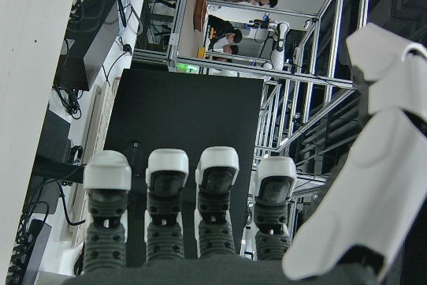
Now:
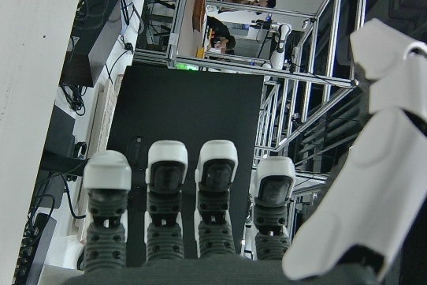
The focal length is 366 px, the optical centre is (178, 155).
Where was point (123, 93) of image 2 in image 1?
[120, 97]
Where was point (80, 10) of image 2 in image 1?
[75, 12]
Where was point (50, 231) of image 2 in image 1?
[45, 237]
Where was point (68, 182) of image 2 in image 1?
[64, 187]
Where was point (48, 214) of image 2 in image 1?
[42, 220]
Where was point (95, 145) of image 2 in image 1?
[92, 149]
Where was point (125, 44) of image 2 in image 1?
[124, 46]
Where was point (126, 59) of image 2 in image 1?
[124, 61]
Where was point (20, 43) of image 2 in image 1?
[9, 48]
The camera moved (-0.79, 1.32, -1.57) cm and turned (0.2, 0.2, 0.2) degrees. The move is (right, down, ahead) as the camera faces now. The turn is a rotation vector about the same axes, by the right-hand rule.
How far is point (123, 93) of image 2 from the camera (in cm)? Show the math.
In image 1: (120, 97)
Lens distortion: small
Without the rotation = (120, 97) rotated by (-0.2, -0.2, -0.2) degrees = (119, 98)
Shift in y = 98 - 93 = 5 px, too small to triangulate
Depth by eye ≈ 80.6 cm
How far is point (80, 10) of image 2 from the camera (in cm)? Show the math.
In image 1: (75, 12)
Lens distortion: small
Without the rotation = (75, 12) rotated by (-0.2, -0.2, -0.2) degrees = (73, 14)
Shift in x = 73 - 80 = -7 px, too small to triangulate
Depth by eye ≈ 69.3 cm
